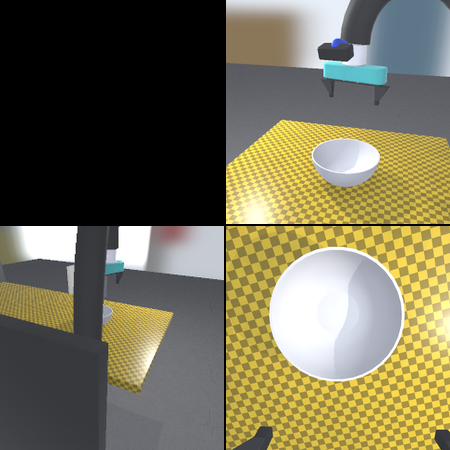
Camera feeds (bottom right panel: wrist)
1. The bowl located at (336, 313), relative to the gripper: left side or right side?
In this image, the bowl located at (336, 313) sits on the gripper's left.
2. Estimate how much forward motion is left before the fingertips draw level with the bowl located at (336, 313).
The axial distance from the jaws to the bowl located at (336, 313) is 0.168 metres.
